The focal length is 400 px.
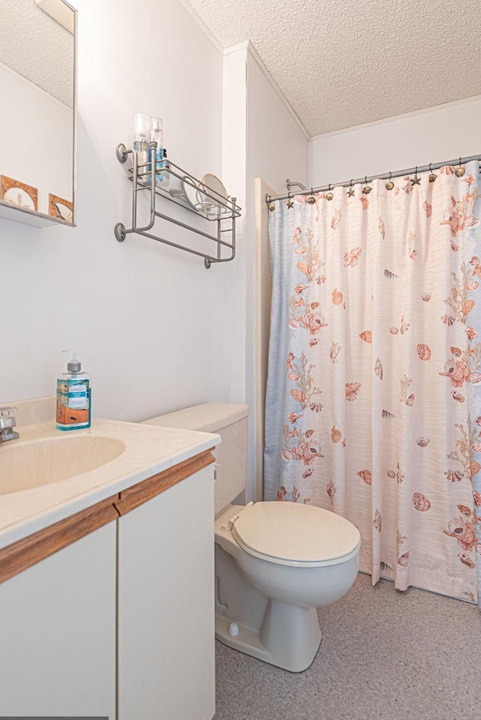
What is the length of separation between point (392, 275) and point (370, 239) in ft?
0.65

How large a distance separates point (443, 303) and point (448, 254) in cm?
21

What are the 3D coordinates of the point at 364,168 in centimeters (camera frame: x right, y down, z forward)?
(80, -123, 257)

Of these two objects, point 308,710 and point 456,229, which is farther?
point 456,229

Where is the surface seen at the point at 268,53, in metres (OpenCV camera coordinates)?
(0.14, -1.49, 1.94)

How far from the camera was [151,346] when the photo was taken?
1493mm

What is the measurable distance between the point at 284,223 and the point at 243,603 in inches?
66.9

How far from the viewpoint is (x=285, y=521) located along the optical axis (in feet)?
4.83

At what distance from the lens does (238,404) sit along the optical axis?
1851 mm

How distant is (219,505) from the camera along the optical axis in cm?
152

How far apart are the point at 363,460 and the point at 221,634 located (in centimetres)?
93

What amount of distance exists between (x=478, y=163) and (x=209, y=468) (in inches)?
65.0

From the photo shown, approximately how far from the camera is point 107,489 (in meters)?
0.66

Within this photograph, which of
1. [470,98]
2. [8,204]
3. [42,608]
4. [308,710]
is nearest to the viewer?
[42,608]

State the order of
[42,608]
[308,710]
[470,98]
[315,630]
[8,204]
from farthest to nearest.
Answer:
[470,98], [315,630], [308,710], [8,204], [42,608]

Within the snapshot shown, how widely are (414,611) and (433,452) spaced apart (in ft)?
2.11

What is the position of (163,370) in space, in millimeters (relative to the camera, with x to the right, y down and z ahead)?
(-293, 40, 1553)

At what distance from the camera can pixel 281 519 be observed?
1.49 m

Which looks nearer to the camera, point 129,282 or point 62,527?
point 62,527

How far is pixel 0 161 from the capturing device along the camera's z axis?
0.93 meters

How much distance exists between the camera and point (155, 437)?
964mm

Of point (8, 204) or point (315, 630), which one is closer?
point (8, 204)

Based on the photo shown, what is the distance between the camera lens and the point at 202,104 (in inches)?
70.3
